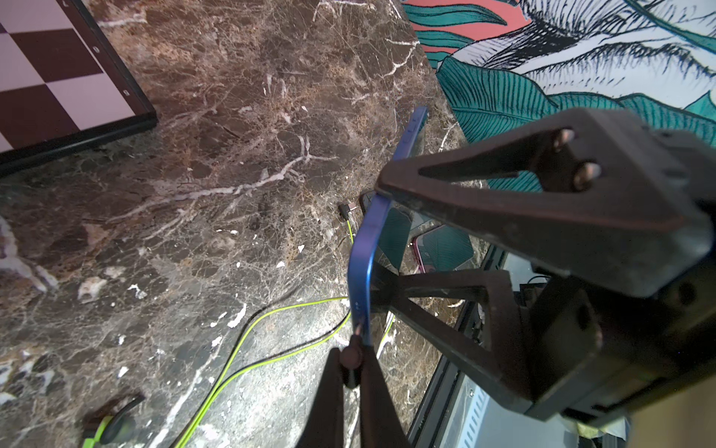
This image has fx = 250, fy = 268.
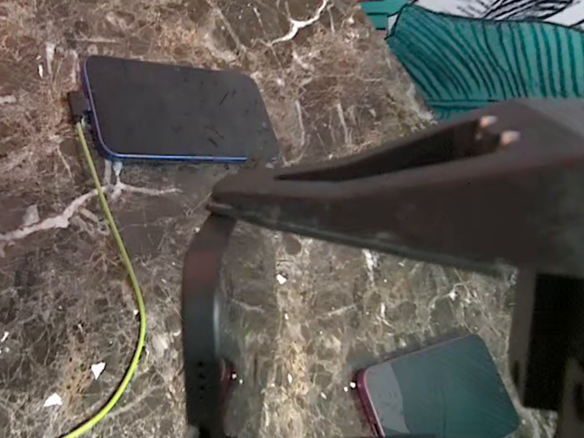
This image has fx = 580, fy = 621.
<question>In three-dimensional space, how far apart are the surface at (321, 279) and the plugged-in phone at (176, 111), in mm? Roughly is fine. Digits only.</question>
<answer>150</answer>
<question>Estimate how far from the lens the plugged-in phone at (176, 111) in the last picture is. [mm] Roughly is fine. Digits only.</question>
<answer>388</answer>
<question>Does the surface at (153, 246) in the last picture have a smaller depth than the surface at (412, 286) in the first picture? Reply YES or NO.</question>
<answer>NO</answer>
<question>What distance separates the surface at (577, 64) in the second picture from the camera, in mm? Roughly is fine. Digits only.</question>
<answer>637</answer>
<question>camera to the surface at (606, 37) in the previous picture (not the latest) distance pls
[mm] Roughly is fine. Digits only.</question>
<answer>414</answer>
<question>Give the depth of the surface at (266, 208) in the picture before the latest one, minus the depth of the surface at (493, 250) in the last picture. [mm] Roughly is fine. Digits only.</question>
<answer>147</answer>
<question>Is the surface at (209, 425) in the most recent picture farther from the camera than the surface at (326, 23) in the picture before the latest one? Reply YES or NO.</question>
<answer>NO</answer>
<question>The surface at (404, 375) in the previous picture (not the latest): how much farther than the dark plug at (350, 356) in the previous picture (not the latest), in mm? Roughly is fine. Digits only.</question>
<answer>242</answer>
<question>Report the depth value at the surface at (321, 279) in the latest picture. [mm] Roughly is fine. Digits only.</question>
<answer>427</answer>
